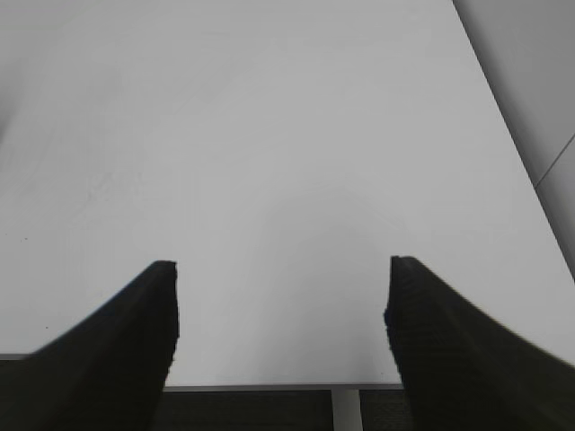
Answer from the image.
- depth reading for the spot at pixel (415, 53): 56.9 centimetres
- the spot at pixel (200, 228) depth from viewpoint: 40.6 centimetres
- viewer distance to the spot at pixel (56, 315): 35.3 centimetres
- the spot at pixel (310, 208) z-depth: 42.2 centimetres
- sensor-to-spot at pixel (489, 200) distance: 43.0 centimetres
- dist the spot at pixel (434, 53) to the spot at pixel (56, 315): 51.3 centimetres
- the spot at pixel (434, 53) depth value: 57.0 centimetres
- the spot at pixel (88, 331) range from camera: 8.3 centimetres
